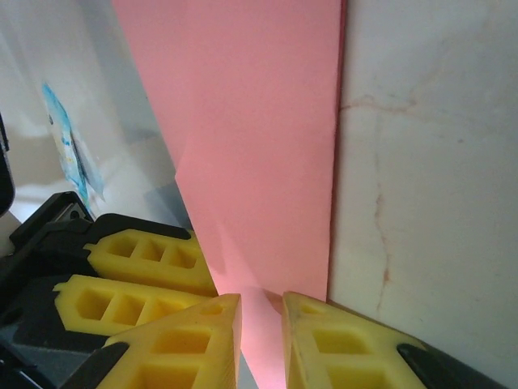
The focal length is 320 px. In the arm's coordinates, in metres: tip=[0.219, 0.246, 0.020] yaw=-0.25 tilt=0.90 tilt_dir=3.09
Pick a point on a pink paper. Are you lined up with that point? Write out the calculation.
Pink paper: pixel (239, 74)
Going straight down, the gripper lands at: (289, 289)
Offset right in the image ≈ -0.012 m
Offset up in the image ≈ 0.063 m
Image right, in the arm's axes = (cos(yaw), sin(yaw)) = (cos(-0.25), sin(-0.25)) = (0.969, -0.247)
Image up, in the arm's axes = (-sin(yaw), cos(yaw)) = (0.247, 0.969)
Move = offset right × image right + offset up × image up = -0.012 × (0.969, -0.247) + 0.063 × (0.247, 0.969) = (0.004, 0.064) m
Goal = tip + move = (0.219, 0.246) + (0.004, 0.064) = (0.223, 0.310) m
Distance to move = √(0.004² + 0.064²) = 0.064 m
Lined up (within 0.02 m)? 0.064 ≥ 0.02, so no
